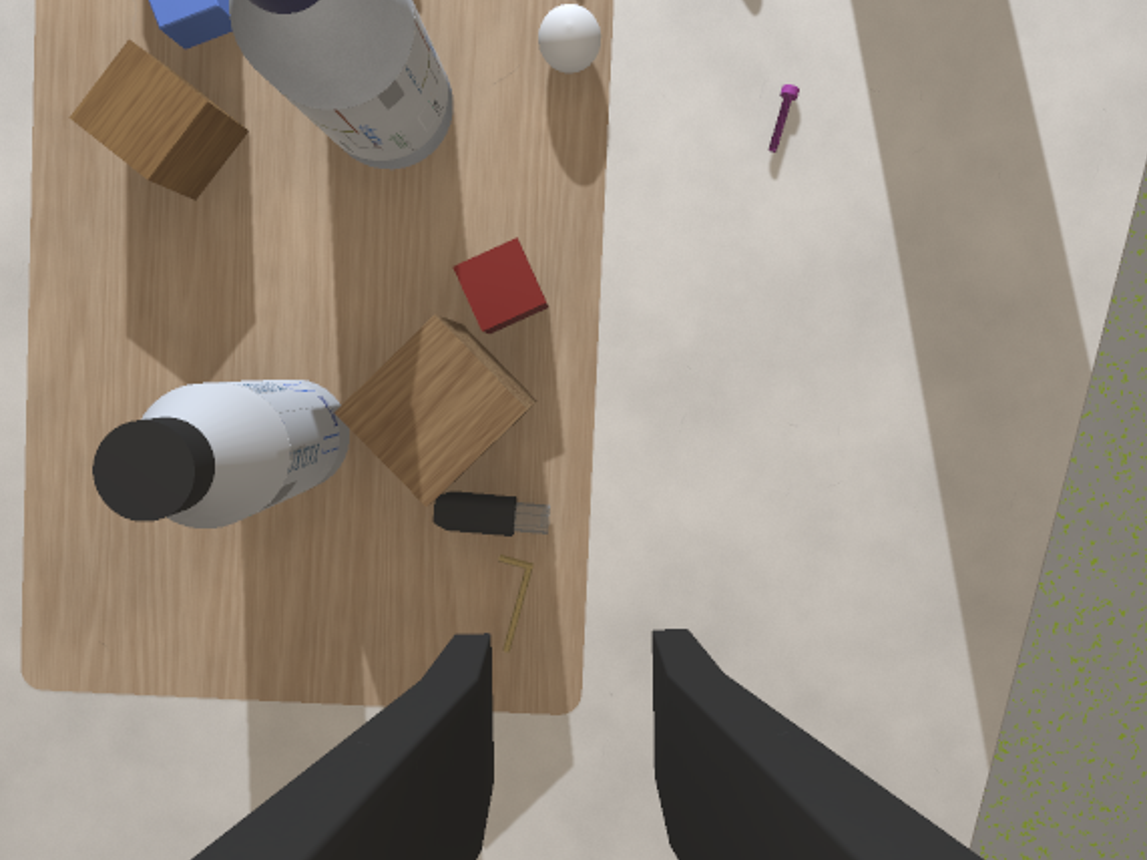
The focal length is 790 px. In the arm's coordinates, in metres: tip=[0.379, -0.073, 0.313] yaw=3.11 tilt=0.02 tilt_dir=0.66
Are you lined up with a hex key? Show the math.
Hex key: pixel (519, 599)
Spot straight below the gripper: (578, 485)
Offset right in the image ≈ -0.026 m
Offset up in the image ≈ -0.050 m
Image right, in the arm's axes = (cos(yaw), sin(yaw)) = (cos(3.11), sin(3.11)) = (-1.000, 0.032)
Image up, in the arm's axes = (-sin(yaw), cos(yaw)) = (-0.032, -1.000)
Move = offset right × image right + offset up × image up = -0.026 × (-1.000, 0.032) + (-0.050) × (-0.032, -1.000) = (0.028, 0.049) m
New position = tip + move = (0.379, -0.073) + (0.028, 0.049) = (0.407, -0.024) m
Length of the move = √(0.028² + 0.049²) = 0.056 m
Lined up (within 0.02 m)? 0.056 ≥ 0.02, so no
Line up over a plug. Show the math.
Plug: pixel (489, 515)
Spot straight below the gripper: (578, 485)
Offset right in the image ≈ -0.038 m
Offset up in the image ≈ -0.010 m
Image right, in the arm's axes = (cos(yaw), sin(yaw)) = (cos(3.11), sin(3.11)) = (-1.000, 0.032)
Image up, in the arm's axes = (-sin(yaw), cos(yaw)) = (-0.032, -1.000)
Move = offset right × image right + offset up × image up = -0.038 × (-1.000, 0.032) + (-0.010) × (-0.032, -1.000) = (0.038, 0.009) m
New position = tip + move = (0.379, -0.073) + (0.038, 0.009) = (0.417, -0.064) m
Length of the move = √(0.038² + 0.009²) = 0.039 m
Lined up to begin with (within 0.02 m)? 0.039 ≥ 0.02, so no
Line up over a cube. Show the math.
Cube: pixel (501, 286)
Spot straight below the gripper: (578, 485)
Offset right in the image ≈ -0.029 m
Offset up in the image ≈ 0.086 m
Image right, in the arm's axes = (cos(yaw), sin(yaw)) = (cos(3.11), sin(3.11)) = (-1.000, 0.032)
Image up, in the arm's axes = (-sin(yaw), cos(yaw)) = (-0.032, -1.000)
Move = offset right × image right + offset up × image up = -0.029 × (-1.000, 0.032) + 0.086 × (-0.032, -1.000) = (0.026, -0.087) m
New position = tip + move = (0.379, -0.073) + (0.026, -0.087) = (0.405, -0.160) m
Length of the move = √(0.026² + (-0.087)²) = 0.091 m
Lined up to begin with (within 0.02 m)? 0.091 ≥ 0.02, so no
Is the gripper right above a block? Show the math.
Block: pixel (434, 406)
Spot straight below the gripper: (578, 485)
Offset right in the image ≈ -0.050 m
Offset up in the image ≈ 0.039 m
Image right, in the arm's axes = (cos(yaw), sin(yaw)) = (cos(3.11), sin(3.11)) = (-1.000, 0.032)
Image up, in the arm's axes = (-sin(yaw), cos(yaw)) = (-0.032, -1.000)
Move = offset right × image right + offset up × image up = -0.050 × (-1.000, 0.032) + 0.039 × (-0.032, -1.000) = (0.049, -0.041) m
New position = tip + move = (0.379, -0.073) + (0.049, -0.041) = (0.428, -0.114) m
Length of the move = √(0.049² + (-0.041)²) = 0.064 m
Lined up (within 0.02 m)? 0.064 ≥ 0.02, so no
